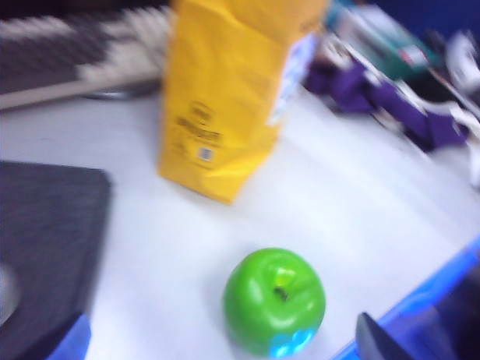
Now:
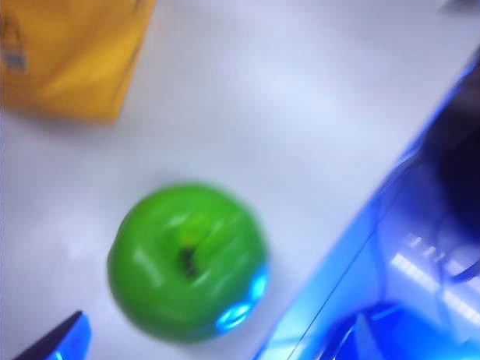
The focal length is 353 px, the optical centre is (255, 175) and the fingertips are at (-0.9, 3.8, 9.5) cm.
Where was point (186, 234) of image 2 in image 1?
[280, 278]
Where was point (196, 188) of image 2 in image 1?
[288, 253]
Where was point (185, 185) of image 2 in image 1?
[280, 250]
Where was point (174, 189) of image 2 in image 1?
[274, 250]
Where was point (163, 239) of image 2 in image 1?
[268, 275]
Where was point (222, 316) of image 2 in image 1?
[293, 336]
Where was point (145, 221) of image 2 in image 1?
[258, 263]
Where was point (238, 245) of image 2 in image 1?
[308, 295]
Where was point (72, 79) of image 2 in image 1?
[224, 171]
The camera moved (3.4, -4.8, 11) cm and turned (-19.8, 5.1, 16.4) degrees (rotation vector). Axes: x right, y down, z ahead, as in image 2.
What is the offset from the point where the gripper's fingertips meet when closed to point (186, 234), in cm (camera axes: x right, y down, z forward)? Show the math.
Match in image 1: (280, 278)
Lens distortion: small
Without the rotation = (280, 278) rotated by (19.8, -5.1, -16.4) degrees = (258, 148)
Disparity in y = 148 - 234 = -86 px
Pixels from centre = 148 - 175 = -27 px
Depth = (focal length * move down - pixels from centre * move ahead) / disparity = (353 * (-4.8) - (-27) * 11) / (-86) = (-1694.4 - (-297)) / (-86) = -1397.4 / (-86) = 16.2 cm
Right of the camera = (x - centre x) * depth / focal length = (186 - 255) * 16.2 / 353 = -3.2 cm
Down from the camera = (y - centre y) * depth / focal length = (234 - 175) * 16.2 / 353 = 2.7 cm
Offset = (right, down, depth) - fingertips = (-3.2, 2.7, 16.2) - (-0.9, 3.8, 9.5) = (-2.3, -1.1, 6.7) cm
Between the fingers? no
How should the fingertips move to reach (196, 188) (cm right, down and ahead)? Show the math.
Match in image 1: (288, 253)
Lens distortion: small
Without the rotation = (288, 253) rotated by (19.8, -5.1, -16.4) degrees = (259, 123)
Disparity in y = 123 - 188 = -65 px
Pixels from centre = 123 - 175 = -52 px
Depth = (focal length * move down - pixels from centre * move ahead) / disparity = (353 * (-4.8) - (-52) * 11) / (-65) = (-1694.4 - (-572)) / (-65) = -1122.4 / (-65) = 17.3 cm
Right of the camera = (x - centre x) * depth / focal length = (196 - 255) * 17.3 / 353 = -2.9 cm
Down from the camera = (y - centre y) * depth / focal length = (188 - 175) * 17.3 / 353 = 0.6 cm
Offset = (right, down, depth) - fingertips = (-2.9, 0.6, 17.3) - (-0.9, 3.8, 9.5) = (-2.0, -3.2, 7.8) cm
Between the fingers? no
